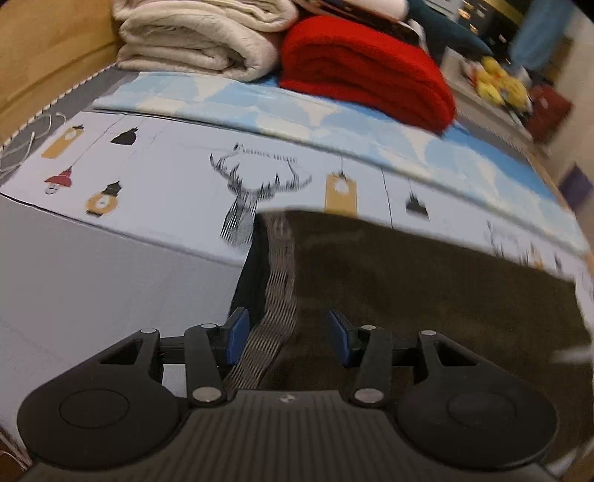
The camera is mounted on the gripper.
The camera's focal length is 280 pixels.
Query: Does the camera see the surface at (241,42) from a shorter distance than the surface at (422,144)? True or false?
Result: True
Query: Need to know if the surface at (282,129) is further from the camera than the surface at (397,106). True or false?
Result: False
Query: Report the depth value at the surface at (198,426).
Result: Approximately 1.9 inches
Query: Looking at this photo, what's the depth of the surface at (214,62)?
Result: Approximately 26.1 inches
